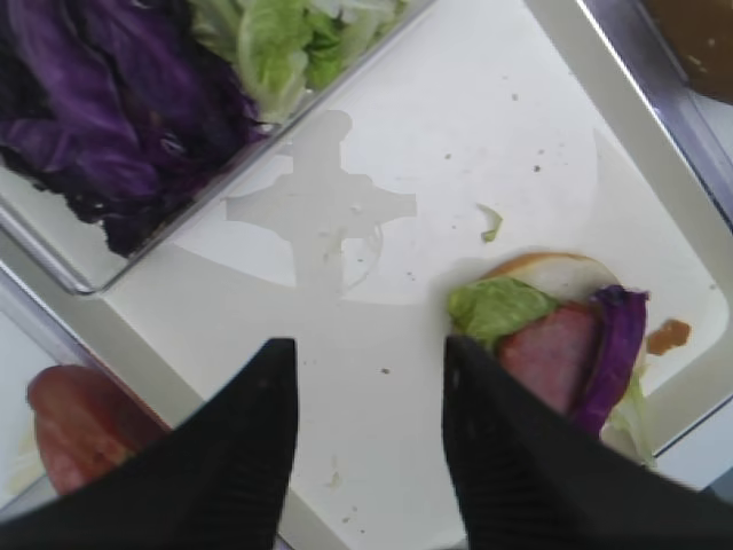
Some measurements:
How far does the purple cabbage strip seen at (77, 80) sit to either side of the jaws?

0.107 m left

My camera shows the purple cabbage strip seen at (77, 80); should I move up or down in this frame to point straight at it?

up

Along the line the hand is pointing, how far ahead of the fingertips does the purple cabbage strip seen at (77, 80) lie?

0.116 m

